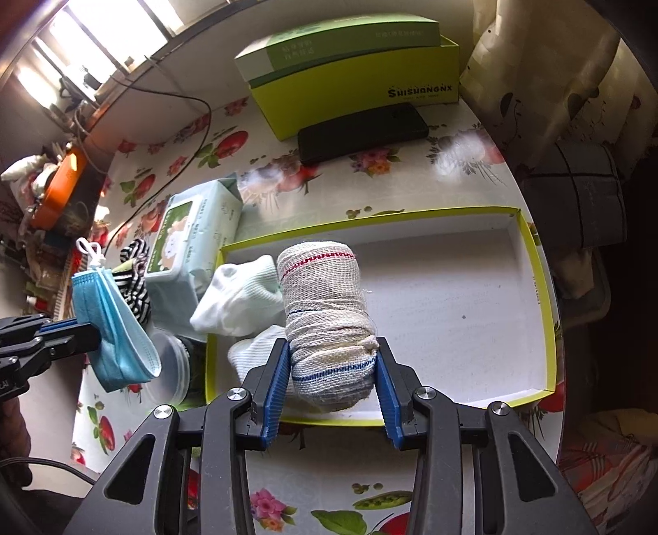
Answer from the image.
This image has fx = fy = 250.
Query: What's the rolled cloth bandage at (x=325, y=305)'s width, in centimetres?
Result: Maybe 4.1cm.
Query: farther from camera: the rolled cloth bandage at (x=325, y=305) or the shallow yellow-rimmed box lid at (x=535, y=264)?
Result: The farther one is the shallow yellow-rimmed box lid.
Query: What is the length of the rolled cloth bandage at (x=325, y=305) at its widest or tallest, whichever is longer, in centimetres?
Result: Somewhere around 7.9cm.
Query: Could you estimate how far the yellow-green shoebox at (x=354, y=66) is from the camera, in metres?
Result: I'd estimate 0.220m.
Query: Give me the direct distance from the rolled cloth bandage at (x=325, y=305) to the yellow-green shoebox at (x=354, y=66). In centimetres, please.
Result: About 28.7cm.
